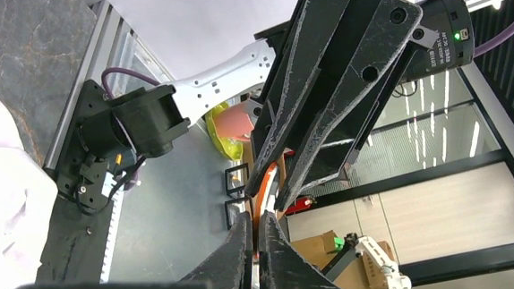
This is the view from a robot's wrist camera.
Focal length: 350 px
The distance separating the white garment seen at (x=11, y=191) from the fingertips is 29.9 cm.
